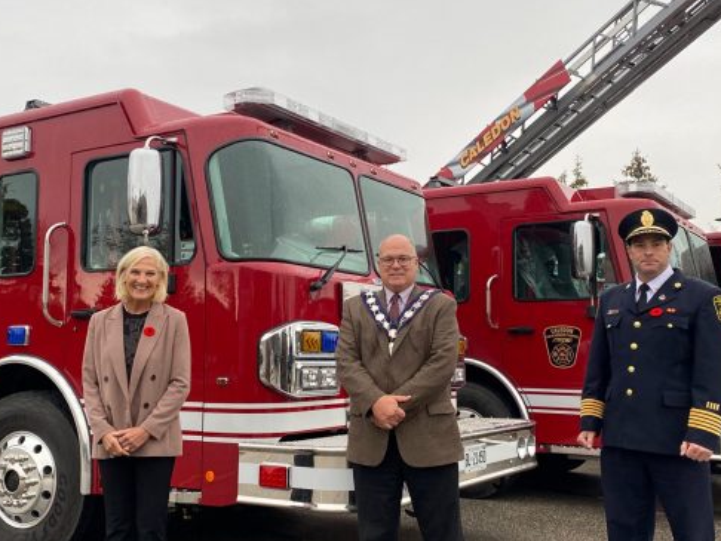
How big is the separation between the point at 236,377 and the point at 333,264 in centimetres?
83

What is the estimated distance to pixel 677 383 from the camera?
361 centimetres

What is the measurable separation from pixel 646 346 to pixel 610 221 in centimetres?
351

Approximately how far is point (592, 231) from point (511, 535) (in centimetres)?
220

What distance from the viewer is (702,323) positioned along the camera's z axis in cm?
358

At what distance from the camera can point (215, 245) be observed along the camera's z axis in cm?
440

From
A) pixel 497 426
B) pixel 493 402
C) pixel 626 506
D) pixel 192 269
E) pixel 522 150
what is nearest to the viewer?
pixel 626 506

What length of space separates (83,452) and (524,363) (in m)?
3.81

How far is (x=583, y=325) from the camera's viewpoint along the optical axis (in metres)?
7.03

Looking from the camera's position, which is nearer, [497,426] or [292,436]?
[292,436]

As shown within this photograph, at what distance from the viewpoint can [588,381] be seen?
3959mm

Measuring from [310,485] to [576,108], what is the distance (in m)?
11.1

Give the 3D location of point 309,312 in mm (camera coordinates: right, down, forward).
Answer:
(-252, 205, 4484)

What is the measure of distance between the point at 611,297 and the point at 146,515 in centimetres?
218

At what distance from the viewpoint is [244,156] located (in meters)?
4.56

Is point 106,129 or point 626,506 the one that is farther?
point 106,129

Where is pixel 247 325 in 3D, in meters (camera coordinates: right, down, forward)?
(-0.54, 0.26, 4.30)

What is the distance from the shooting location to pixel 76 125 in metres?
5.03

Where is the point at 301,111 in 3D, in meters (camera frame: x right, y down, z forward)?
(-0.32, -0.87, 4.99)

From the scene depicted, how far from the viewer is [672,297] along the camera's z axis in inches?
144

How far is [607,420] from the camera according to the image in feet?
12.5

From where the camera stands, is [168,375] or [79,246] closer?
[168,375]

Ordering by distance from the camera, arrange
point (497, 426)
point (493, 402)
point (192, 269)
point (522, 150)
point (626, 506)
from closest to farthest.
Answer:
point (626, 506)
point (192, 269)
point (497, 426)
point (493, 402)
point (522, 150)
